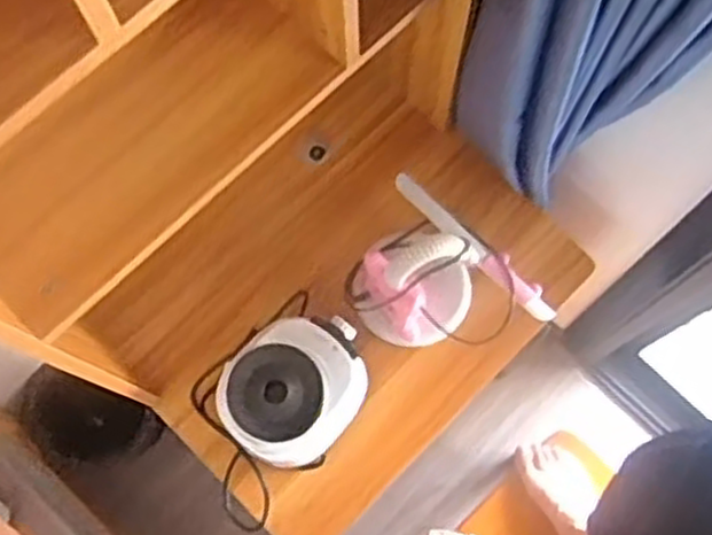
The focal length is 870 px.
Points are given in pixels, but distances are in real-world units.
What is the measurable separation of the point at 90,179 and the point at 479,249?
511 millimetres

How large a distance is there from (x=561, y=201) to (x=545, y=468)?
448 mm

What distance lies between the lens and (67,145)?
0.820 meters

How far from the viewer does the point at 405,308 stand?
3.745 ft

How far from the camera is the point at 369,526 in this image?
1870 mm

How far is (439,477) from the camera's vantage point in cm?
188.2

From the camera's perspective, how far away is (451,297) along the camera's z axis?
1280 mm

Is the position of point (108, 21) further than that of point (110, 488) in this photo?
No

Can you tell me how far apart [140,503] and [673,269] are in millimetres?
1132

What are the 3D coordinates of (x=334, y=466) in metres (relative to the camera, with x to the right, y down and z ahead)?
(-0.030, 0.276, 1.209)

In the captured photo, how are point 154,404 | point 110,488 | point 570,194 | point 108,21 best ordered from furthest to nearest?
point 110,488 > point 570,194 > point 154,404 > point 108,21

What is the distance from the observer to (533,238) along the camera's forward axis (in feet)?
4.243

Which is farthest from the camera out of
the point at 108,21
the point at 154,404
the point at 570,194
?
the point at 570,194

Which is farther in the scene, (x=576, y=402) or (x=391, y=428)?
(x=576, y=402)

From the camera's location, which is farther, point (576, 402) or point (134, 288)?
point (576, 402)

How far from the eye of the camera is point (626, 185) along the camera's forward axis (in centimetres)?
130.3

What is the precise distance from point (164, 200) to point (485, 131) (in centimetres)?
46.1

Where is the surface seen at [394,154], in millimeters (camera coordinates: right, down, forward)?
(59, -172, 1323)

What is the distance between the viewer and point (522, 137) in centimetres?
104.0

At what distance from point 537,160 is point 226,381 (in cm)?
47.7

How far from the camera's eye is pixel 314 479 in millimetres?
1197

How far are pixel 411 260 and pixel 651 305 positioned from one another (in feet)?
2.359

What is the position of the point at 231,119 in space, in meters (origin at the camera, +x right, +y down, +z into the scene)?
(-0.123, -0.145, 0.863)
